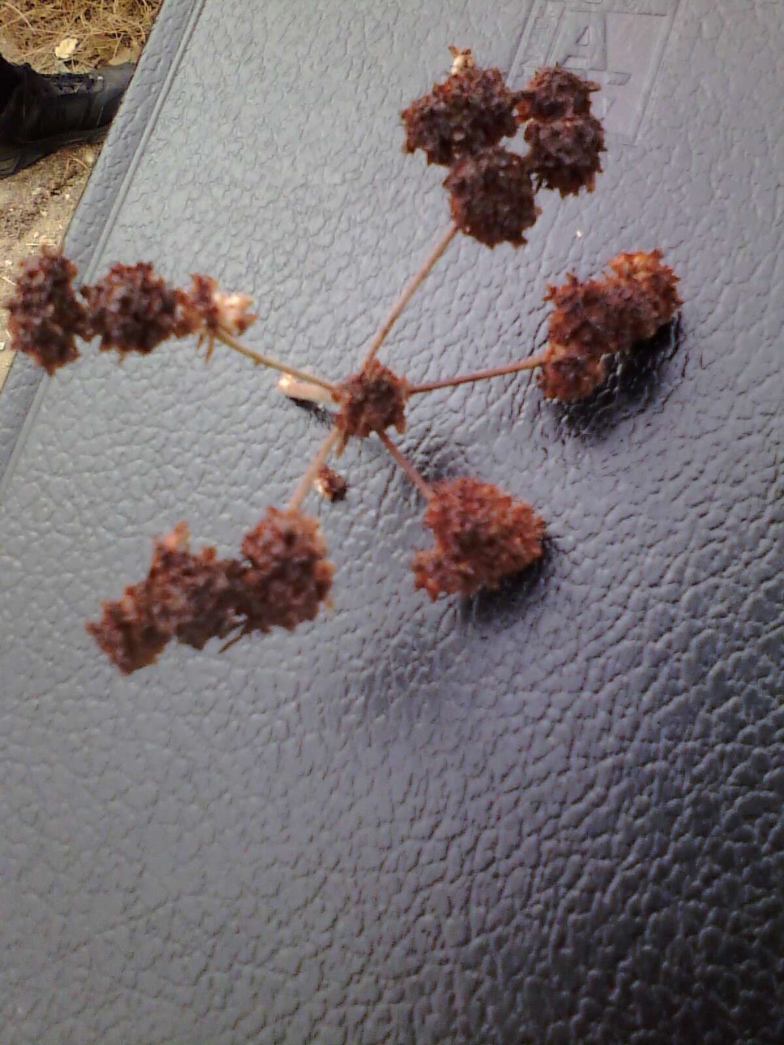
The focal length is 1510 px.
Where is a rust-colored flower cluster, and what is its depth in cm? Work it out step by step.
Pixel: (219, 592)
Opposite edges: (93, 635), (325, 552)
Apparent span = sqrt((325 - 93)^2 + (635 - 552)^2) = 246 px
Real span: about 2.5 cm
Distance = focal length * real span / apparent span = 1510 * 2.5 / 246 = 15.3 cm
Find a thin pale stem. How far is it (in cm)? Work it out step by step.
Pixel: (410, 292)
Opposite edges: (363, 368), (455, 225)
Apparent span = sqrt((455 - 363)^2 + (368 - 225)^2) = 170 px
Real span: about 1.9 cm
Distance = focal length * real span / apparent span = 1510 * 1.9 / 170 = 16.9 cm
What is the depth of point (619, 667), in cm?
17.8
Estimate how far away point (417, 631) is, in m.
0.185
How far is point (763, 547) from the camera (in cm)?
18.0
